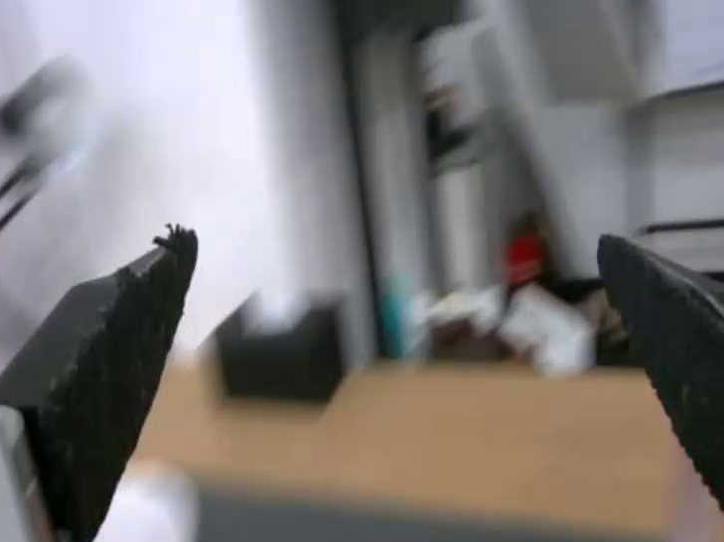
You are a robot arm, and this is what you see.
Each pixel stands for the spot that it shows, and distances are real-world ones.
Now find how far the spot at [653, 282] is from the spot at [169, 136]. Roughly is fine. 93 cm
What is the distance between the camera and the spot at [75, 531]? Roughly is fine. 8 cm
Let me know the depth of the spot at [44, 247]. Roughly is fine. 104 cm
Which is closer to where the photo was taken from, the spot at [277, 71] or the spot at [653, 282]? the spot at [653, 282]
